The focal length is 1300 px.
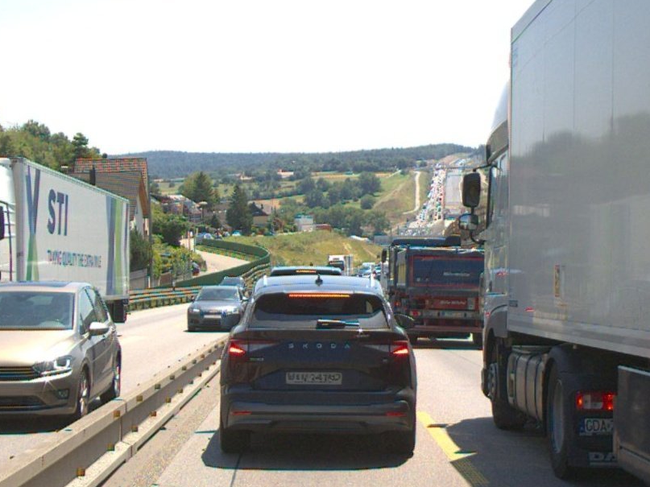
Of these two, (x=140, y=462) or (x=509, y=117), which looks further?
(x=509, y=117)

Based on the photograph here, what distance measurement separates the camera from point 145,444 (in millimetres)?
12481

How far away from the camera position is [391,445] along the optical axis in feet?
38.8

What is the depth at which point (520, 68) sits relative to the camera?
12.6 meters

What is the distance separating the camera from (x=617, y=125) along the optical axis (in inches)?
349

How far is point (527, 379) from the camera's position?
12672mm

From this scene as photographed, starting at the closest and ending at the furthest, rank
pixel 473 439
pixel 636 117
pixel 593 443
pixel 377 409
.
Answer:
pixel 636 117 → pixel 593 443 → pixel 377 409 → pixel 473 439

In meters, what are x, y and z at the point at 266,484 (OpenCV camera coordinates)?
(-0.46, 1.78, 10.07)

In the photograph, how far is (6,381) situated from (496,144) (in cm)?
623

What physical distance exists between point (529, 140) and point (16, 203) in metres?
16.4

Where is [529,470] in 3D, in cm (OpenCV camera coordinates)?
(173, 183, 1095)

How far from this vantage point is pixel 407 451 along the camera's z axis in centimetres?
1166

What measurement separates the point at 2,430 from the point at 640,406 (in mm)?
7286

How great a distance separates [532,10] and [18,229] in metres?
16.5

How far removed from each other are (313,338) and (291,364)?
0.28 m

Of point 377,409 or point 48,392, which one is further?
point 48,392

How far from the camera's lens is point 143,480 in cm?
1022

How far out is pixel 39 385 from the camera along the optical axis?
48.3ft

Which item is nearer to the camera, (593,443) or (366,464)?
(593,443)

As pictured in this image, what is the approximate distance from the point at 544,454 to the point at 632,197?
4277 millimetres

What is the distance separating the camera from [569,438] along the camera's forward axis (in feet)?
34.8

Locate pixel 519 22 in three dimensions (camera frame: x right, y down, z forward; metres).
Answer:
(1.89, -2.04, 12.67)

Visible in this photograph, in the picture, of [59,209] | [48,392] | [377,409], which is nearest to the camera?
[377,409]
